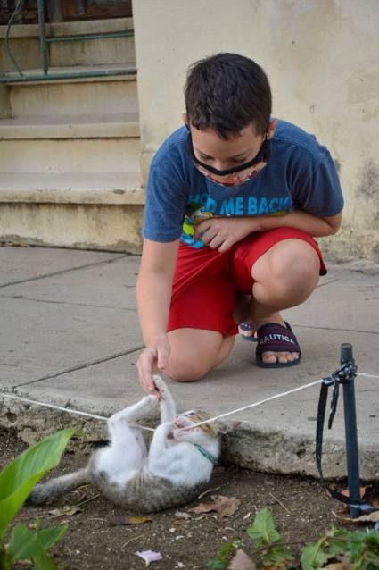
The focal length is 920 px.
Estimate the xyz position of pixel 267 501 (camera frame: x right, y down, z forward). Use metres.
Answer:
(0.22, 0.61, 2.61)

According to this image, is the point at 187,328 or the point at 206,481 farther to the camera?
the point at 187,328

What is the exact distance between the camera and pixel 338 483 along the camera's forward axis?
8.70ft

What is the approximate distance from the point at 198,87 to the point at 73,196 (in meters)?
3.13

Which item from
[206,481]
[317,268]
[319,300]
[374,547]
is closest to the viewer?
[374,547]

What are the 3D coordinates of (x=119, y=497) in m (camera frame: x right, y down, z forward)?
(-0.20, 0.59, 2.59)

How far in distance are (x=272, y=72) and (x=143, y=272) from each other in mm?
2314

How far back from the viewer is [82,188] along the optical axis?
5.72 meters

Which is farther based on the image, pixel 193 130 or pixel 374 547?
pixel 193 130

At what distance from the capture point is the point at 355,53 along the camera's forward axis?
4.74m

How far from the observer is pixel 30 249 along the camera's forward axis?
596 centimetres

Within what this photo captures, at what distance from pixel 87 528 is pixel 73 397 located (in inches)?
25.1

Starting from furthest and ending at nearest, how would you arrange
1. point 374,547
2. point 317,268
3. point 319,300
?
point 319,300 > point 317,268 > point 374,547

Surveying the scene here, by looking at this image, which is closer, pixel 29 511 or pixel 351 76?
pixel 29 511

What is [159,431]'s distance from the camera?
2.58m

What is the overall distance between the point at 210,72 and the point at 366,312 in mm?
1728

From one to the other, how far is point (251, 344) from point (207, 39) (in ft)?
6.92

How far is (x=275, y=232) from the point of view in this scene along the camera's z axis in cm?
332

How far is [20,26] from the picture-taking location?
23.3 feet

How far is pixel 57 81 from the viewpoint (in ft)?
22.0

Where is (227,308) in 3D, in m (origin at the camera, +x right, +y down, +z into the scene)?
(0.15, 0.09, 3.50)

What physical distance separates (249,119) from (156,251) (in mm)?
621

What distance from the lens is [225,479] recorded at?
109 inches
